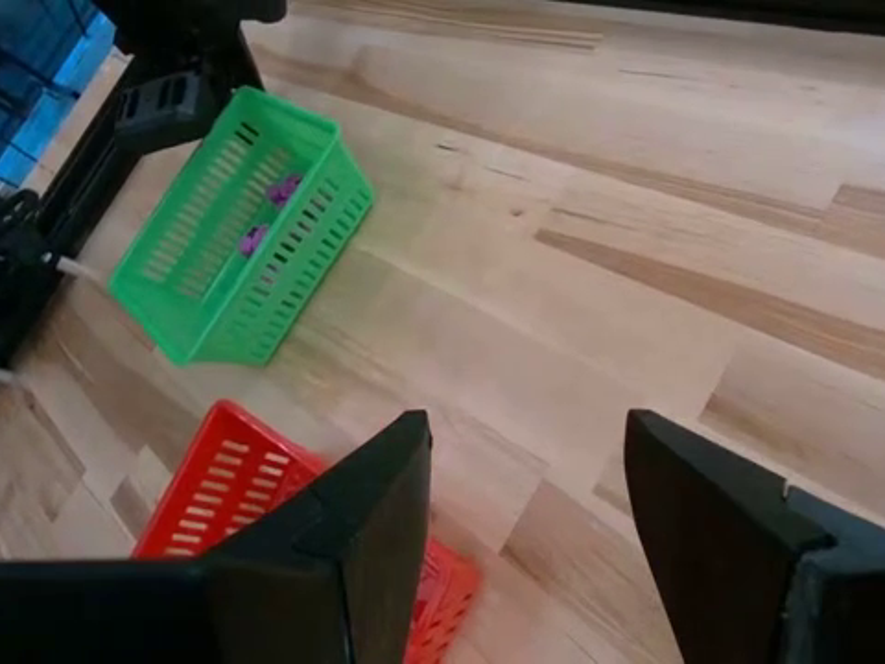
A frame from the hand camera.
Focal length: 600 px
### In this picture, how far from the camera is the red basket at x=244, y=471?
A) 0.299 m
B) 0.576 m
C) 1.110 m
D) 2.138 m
A

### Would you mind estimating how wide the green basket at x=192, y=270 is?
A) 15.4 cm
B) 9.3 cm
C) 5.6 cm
A

